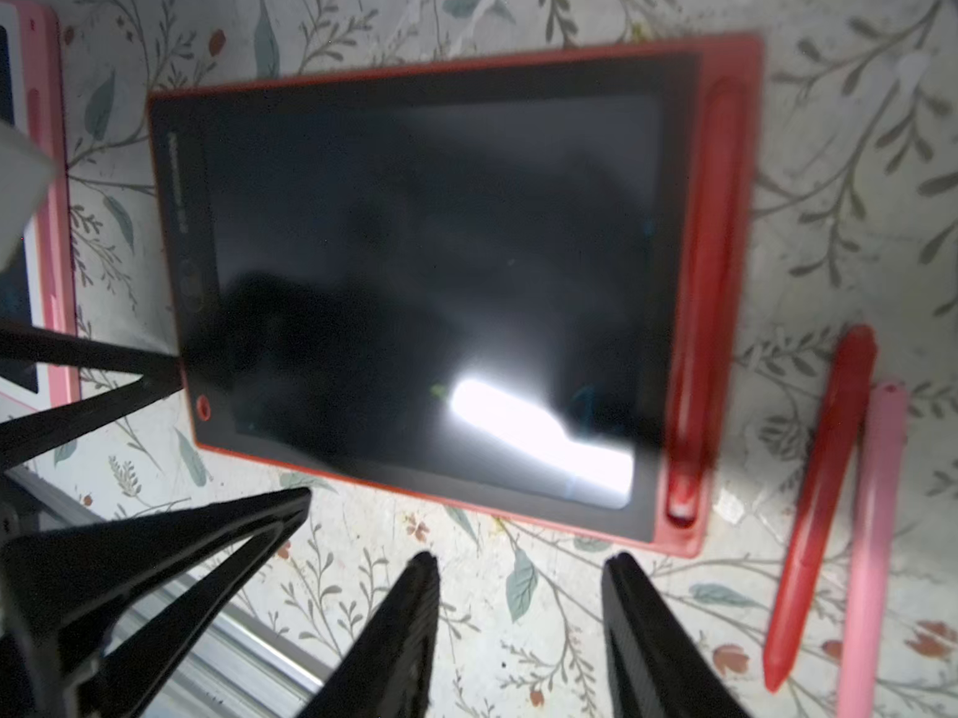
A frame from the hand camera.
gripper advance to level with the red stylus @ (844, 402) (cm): 3.4
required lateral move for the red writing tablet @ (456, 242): left
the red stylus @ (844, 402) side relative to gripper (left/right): right
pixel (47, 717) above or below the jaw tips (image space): below
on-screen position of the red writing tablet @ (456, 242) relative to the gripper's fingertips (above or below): above
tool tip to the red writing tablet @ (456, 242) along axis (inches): 2.7
